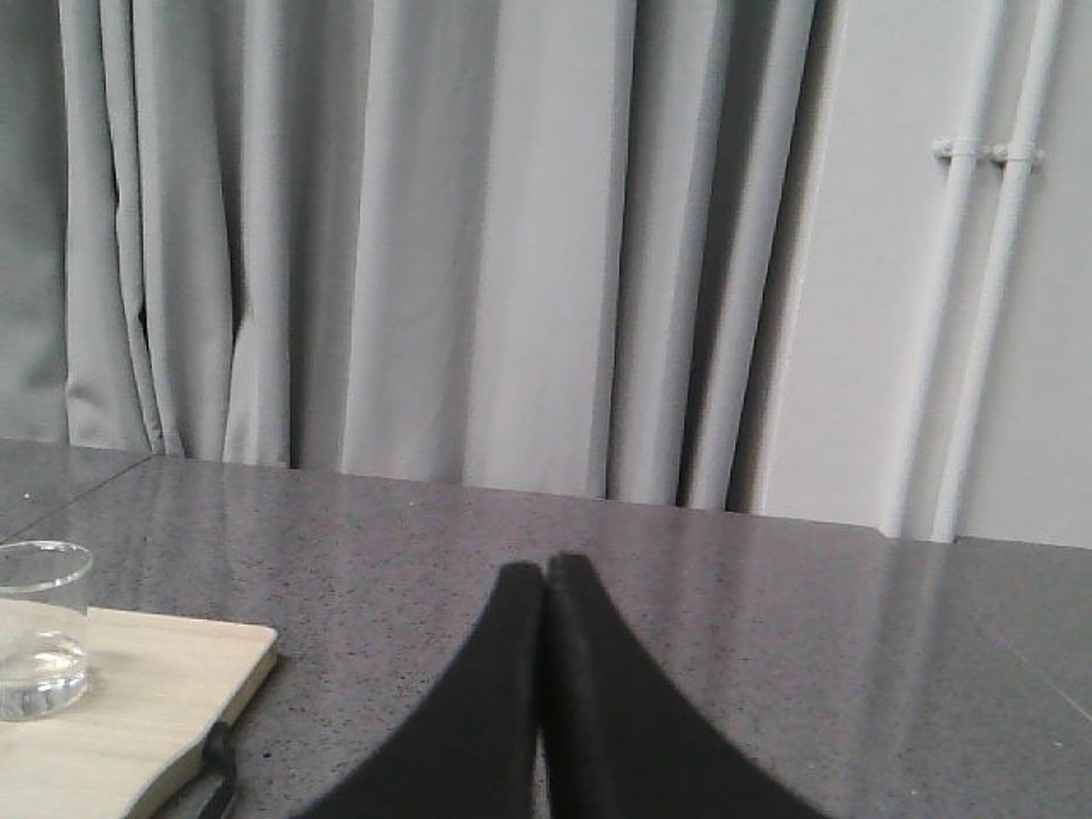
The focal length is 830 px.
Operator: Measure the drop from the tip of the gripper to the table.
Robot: 189 mm.
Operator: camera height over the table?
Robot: 241 mm.
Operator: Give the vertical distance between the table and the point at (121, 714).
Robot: 19 mm.
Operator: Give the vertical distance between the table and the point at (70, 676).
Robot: 31 mm.
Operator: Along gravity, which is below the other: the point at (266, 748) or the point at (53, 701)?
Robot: The point at (266, 748).
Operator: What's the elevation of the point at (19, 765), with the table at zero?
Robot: 20 mm.
